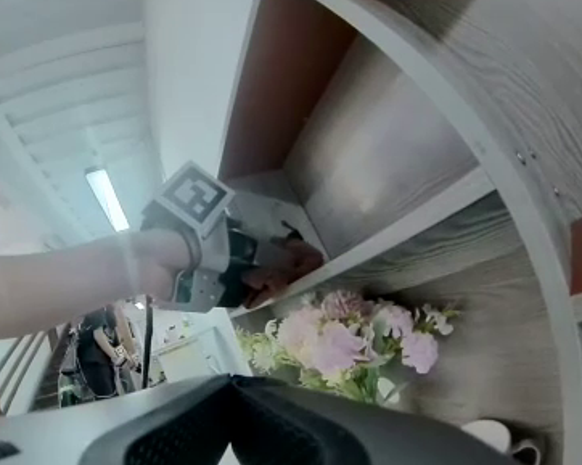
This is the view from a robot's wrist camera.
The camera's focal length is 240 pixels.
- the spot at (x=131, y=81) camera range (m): 1.45
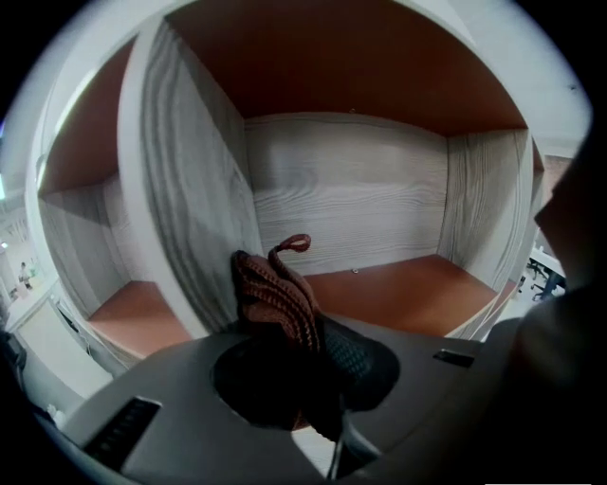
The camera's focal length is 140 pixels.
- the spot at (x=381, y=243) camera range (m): 0.19
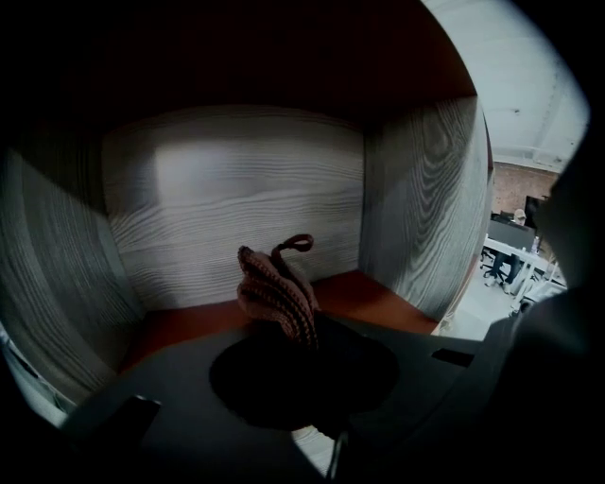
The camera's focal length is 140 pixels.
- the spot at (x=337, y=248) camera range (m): 0.19
